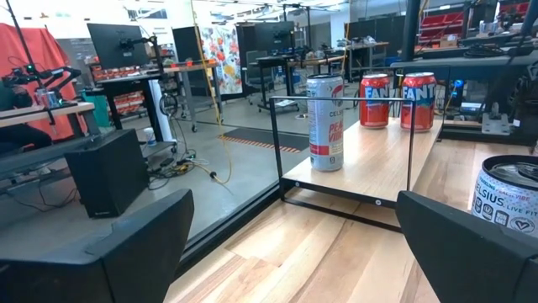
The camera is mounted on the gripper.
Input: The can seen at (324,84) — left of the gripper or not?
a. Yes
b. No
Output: b
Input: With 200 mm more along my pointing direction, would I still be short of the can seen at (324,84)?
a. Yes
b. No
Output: a
